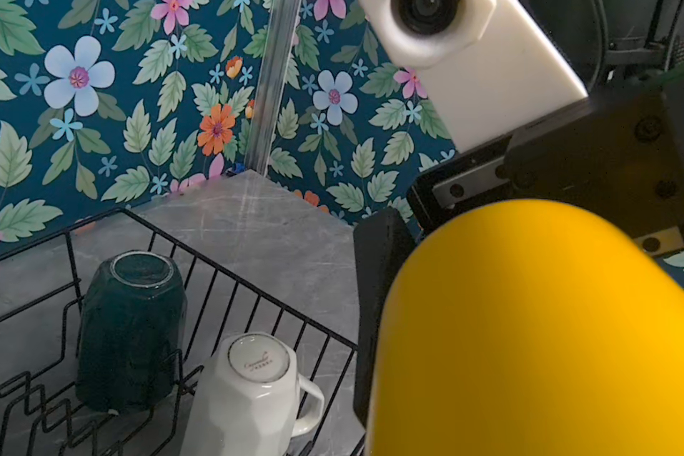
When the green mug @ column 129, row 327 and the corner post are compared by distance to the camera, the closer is the green mug.
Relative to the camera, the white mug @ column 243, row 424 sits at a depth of 34 centimetres.
